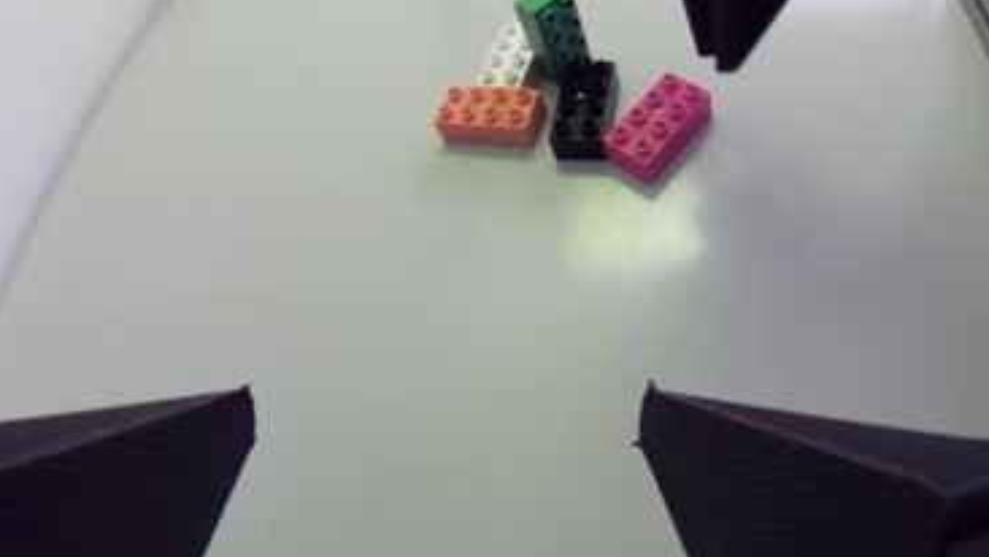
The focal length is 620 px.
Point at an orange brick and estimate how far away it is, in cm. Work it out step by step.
Location: (485, 114)
Endpoints: (436, 116), (541, 116)
Size in pixels = 541 − 436 = 105 px
Real size ≈ 6.5 cm
Distance = focal length × real size / size in pixels = 620 × 6.5 / 105 = 38.4 cm
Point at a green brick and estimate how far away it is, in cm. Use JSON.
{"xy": [544, 9], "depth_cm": 33.5}
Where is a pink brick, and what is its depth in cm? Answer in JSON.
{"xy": [666, 117], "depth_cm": 31.7}
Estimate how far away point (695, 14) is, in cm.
24.9
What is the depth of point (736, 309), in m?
0.27
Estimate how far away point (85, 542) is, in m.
0.06
